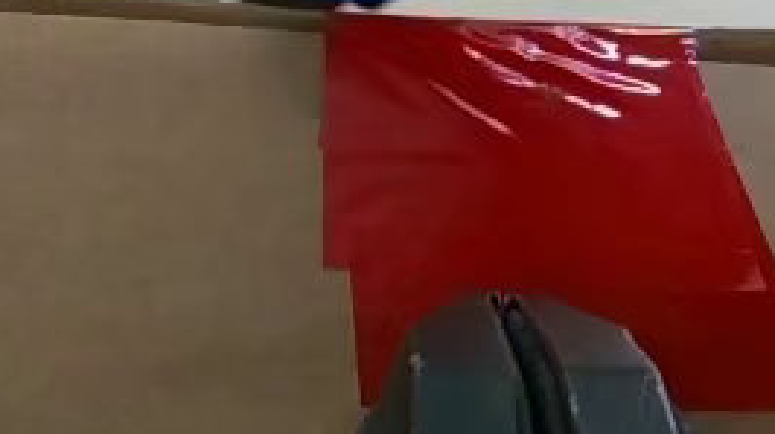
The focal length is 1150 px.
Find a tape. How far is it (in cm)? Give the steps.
Location: (552, 187)
Edges: (326, 208), (757, 217)
Size in the image = √((757 - 326)² + (217 - 208)²) = 431 px
Real size ≈ 4.5 cm
Distance from the camera = focal length · real size / size in the image = 1150 · 4.5 / 431 = 12.0 cm
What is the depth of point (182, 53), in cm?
13.3
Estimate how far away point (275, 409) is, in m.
0.100
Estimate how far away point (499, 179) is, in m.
0.122
